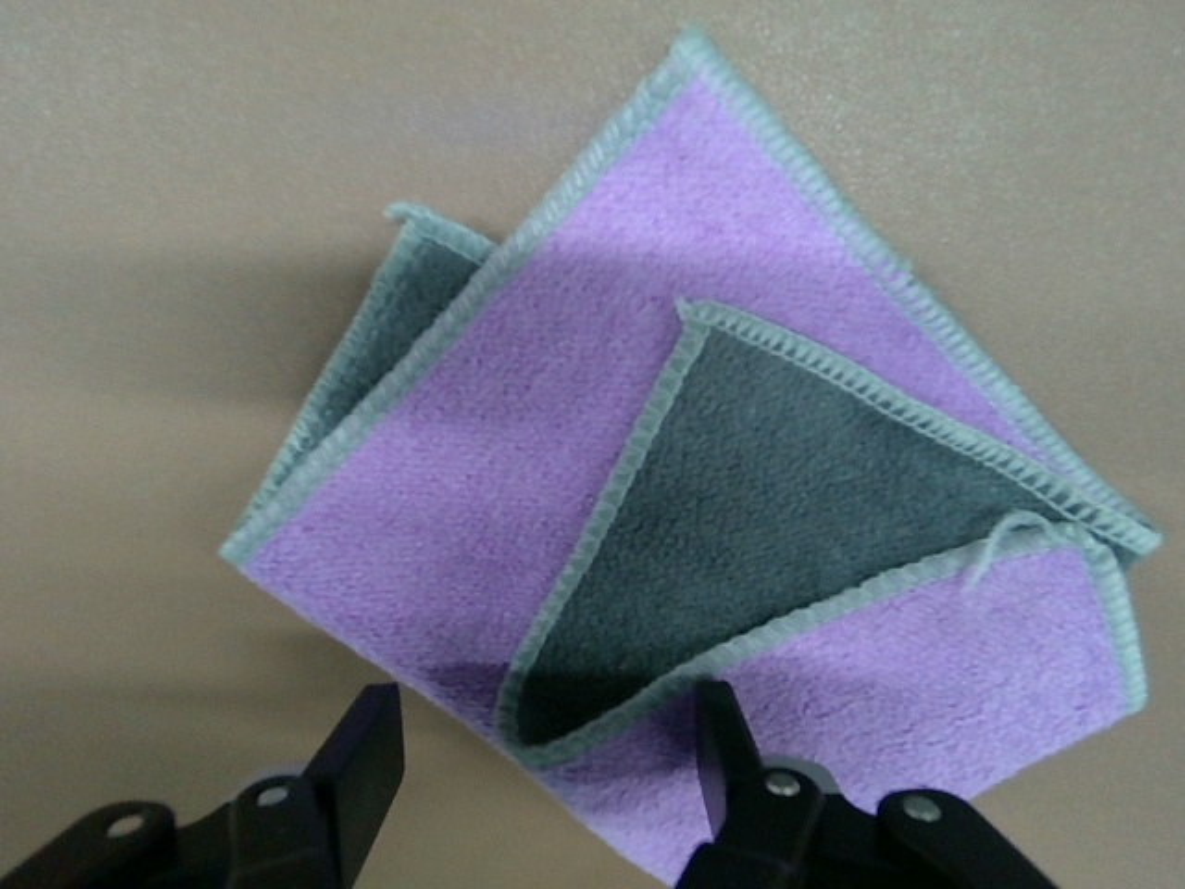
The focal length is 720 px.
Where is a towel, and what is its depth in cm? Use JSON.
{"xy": [648, 445], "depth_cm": 15.0}
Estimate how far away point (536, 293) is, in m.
0.144
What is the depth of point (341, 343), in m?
0.151
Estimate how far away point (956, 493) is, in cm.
14.6
